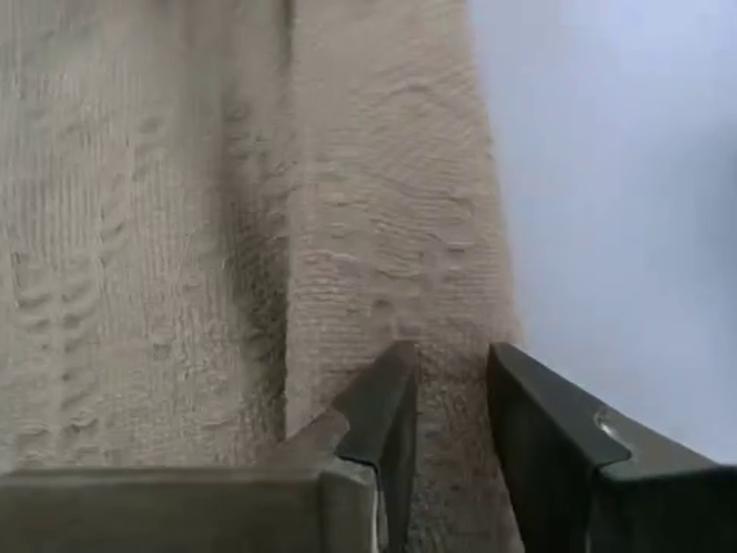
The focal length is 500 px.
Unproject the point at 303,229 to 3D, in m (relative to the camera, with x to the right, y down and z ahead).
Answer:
(-0.014, -0.010, 0.112)

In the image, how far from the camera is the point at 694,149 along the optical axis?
0.151m

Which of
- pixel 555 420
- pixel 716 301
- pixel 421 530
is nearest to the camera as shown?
pixel 555 420

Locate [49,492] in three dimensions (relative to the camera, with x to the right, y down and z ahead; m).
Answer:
(-0.023, 0.016, 0.037)

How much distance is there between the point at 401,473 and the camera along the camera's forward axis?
0.077 meters

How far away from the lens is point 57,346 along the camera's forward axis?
0.375 feet

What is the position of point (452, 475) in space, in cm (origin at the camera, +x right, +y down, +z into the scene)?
(1.7, 4.1, 10.0)

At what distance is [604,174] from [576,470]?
0.359 ft

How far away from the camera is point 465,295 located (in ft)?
0.353

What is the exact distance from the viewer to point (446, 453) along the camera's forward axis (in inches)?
3.98

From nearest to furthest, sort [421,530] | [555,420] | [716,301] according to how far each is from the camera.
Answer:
[555,420]
[421,530]
[716,301]

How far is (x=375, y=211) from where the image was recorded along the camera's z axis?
111 mm

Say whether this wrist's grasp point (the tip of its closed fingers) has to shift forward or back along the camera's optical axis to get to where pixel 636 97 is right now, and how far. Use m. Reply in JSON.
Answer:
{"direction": "forward", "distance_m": 0.046}

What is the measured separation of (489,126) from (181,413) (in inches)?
3.81

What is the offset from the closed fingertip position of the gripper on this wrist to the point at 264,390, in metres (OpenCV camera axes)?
(-0.042, 0.006, 0.008)

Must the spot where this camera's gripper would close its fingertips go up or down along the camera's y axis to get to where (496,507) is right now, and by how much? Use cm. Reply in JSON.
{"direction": "down", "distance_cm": 2.8}

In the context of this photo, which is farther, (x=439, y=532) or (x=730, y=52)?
(x=730, y=52)

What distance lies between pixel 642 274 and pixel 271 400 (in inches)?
4.16

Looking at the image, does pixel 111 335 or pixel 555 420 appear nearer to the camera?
pixel 555 420

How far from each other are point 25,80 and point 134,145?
3.3 centimetres

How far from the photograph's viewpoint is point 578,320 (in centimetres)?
12.9

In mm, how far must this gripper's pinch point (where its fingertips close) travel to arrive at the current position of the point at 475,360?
6

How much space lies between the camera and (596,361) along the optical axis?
0.126 m

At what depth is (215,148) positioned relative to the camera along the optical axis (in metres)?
0.131

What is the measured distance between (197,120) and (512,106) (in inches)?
3.53

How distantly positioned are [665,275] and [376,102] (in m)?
0.094

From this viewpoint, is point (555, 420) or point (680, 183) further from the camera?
point (680, 183)
